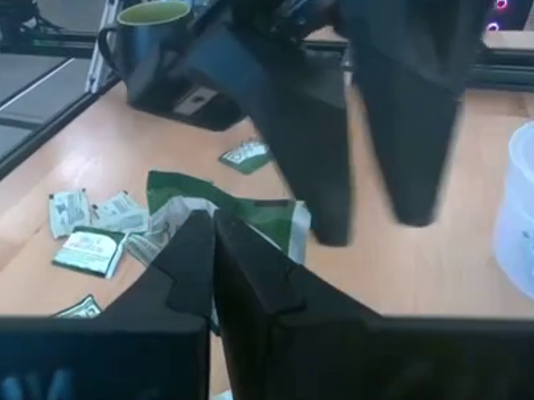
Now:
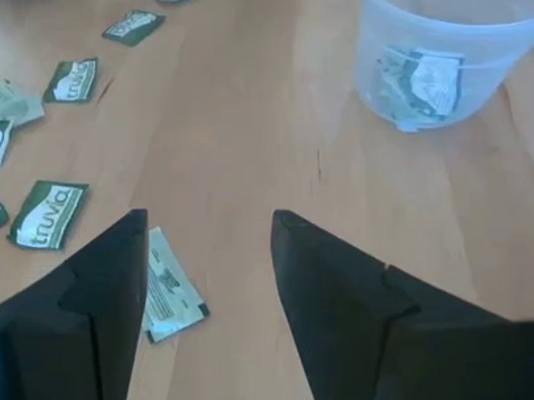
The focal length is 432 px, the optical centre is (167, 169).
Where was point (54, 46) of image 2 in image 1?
[172, 163]
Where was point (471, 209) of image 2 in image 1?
out of view
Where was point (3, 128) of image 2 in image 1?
[117, 240]
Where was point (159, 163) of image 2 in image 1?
hidden
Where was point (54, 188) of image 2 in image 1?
hidden
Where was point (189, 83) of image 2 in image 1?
hidden
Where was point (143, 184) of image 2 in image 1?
hidden
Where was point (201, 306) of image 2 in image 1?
out of view
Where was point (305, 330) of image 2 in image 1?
on the gripper
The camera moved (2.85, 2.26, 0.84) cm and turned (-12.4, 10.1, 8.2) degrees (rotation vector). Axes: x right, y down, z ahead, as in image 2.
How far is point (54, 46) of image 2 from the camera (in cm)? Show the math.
Match in image 1: (172, 163)
Lens distortion: small
Without the rotation = (172, 163) rotated by (12.4, -10.1, -8.2) degrees = (86, 72)
Parallax in x = 86 - 54 = 32 px
Pixels from centre = 86 - 167 = -81 px
Depth = (focal length × move right - pixels from centre × move ahead) / parallax = (432 × 2.85 - (-81) × 0.84) / 32 = (1231.2 - (-68.04)) / 32 = 1299.24 / 32 = 40.6 cm
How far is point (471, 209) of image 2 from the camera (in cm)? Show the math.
Match in image 1: out of view, so can't triangulate
Estimated depth ≈ 24.1 cm
